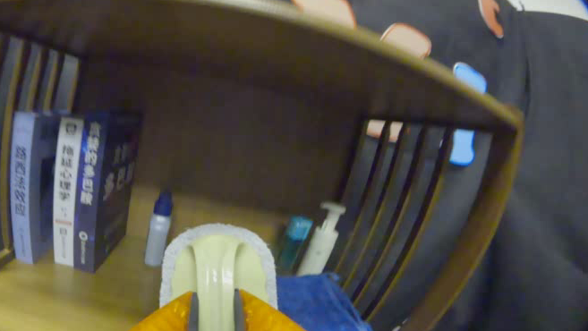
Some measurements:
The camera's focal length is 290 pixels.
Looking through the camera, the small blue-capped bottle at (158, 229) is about 399 millimetres away.
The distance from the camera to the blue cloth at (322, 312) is 339 millimetres.
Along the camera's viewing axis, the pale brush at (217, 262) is 143 millimetres out.
